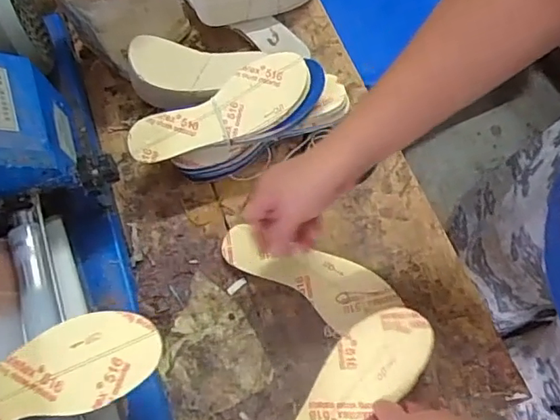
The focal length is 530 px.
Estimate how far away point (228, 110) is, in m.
0.585
